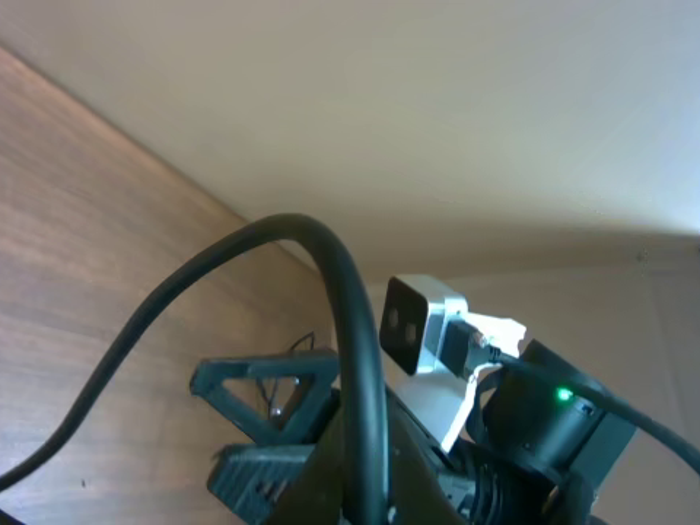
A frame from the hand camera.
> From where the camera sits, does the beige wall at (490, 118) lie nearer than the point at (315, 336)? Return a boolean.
True
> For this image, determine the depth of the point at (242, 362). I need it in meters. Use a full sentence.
The point at (242, 362) sits 0.23 m from the camera.
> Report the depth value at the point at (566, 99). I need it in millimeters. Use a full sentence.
The point at (566, 99) sits 490 mm from the camera.
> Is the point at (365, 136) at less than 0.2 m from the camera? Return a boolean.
False
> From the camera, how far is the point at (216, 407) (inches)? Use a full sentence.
Relative to the camera, the point at (216, 407) sits at a depth of 9 in.
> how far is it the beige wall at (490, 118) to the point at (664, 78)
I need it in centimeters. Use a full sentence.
The direct distance between the beige wall at (490, 118) and the point at (664, 78) works out to 17 cm.
